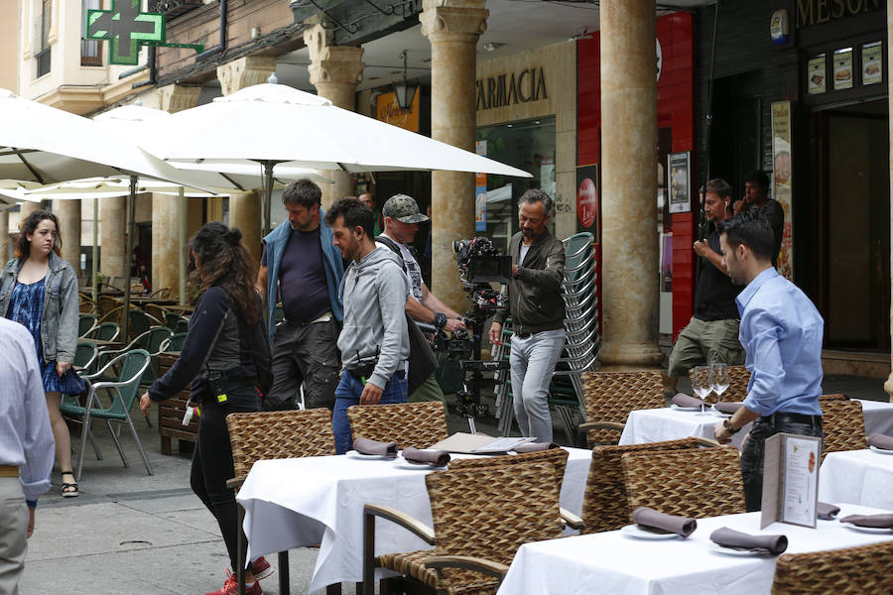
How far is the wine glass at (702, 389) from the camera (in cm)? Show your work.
Endpoints: (702, 366), (702, 412)
Physical size ≈ 24.6 cm
Size in the image = 412 - 366 = 46 px
Focal length ≈ 2140 px
Depth = focal length × physical size / size in the image = 2140 × 24.6 / 46 = 1144.4 cm
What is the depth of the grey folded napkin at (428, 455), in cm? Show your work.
Endpoints: (401, 454), (450, 460)
Physical size ≈ 20.3 cm
Size in the image = √((450 - 401)² + (460 - 454)²) = 49 px
Depth = focal length × physical size / size in the image = 2140 × 20.3 / 49 = 886.6 cm
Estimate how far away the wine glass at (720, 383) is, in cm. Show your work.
Endpoints: (720, 363), (720, 402)
Physical size ≈ 19.8 cm
Size in the image = 402 - 363 = 39 px
Depth = focal length × physical size / size in the image = 2140 × 19.8 / 39 = 1086.5 cm
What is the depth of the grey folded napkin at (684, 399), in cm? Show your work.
Endpoints: (672, 397), (700, 406)
Physical size ≈ 17.5 cm
Size in the image = √((700 - 672)² + (406 - 397)²) = 29 px
Depth = focal length × physical size / size in the image = 2140 × 17.5 / 29 = 1291.4 cm
